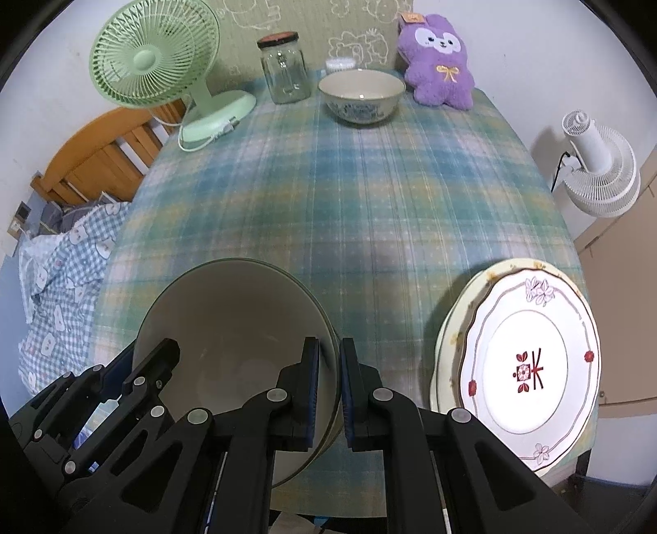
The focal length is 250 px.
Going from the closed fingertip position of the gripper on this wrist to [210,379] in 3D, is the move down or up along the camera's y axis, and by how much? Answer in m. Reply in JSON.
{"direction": "down", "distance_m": 0.034}

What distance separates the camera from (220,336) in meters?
0.159

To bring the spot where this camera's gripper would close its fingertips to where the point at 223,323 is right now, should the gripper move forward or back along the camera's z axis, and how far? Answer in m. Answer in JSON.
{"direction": "forward", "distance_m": 0.027}

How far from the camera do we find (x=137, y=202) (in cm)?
33.8

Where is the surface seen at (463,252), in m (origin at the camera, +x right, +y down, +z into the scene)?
(0.145, -0.031, 0.241)

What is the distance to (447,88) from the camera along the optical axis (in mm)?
308

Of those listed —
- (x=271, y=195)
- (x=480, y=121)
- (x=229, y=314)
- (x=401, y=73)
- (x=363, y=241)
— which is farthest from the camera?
(x=401, y=73)

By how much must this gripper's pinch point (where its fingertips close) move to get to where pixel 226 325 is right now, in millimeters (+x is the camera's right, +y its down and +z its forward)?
(-68, -7, 28)

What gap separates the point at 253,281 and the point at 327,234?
144mm

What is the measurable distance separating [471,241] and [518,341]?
0.396 ft

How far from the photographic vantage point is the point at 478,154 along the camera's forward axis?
29.5 centimetres

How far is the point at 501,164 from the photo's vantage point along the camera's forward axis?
28.6 cm

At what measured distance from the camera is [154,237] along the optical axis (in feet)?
0.980

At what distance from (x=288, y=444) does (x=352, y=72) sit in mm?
455

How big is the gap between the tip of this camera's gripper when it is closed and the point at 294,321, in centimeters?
2.5

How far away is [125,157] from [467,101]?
3.142 ft

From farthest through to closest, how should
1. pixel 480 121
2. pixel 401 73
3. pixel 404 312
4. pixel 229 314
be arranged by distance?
pixel 401 73 > pixel 480 121 > pixel 404 312 > pixel 229 314

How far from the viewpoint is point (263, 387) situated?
0.547ft

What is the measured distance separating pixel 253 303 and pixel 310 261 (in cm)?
11.7

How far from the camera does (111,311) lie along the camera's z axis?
0.863 ft

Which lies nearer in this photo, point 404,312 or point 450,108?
point 404,312

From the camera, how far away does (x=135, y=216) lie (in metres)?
0.324

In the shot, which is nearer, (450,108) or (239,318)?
(239,318)

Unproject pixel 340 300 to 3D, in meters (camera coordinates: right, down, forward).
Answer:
(0.012, 0.018, 0.238)

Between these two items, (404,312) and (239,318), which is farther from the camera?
(404,312)

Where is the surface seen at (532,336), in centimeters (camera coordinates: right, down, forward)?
(19.0, 5.1, 17.3)

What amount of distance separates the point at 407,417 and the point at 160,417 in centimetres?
8.6
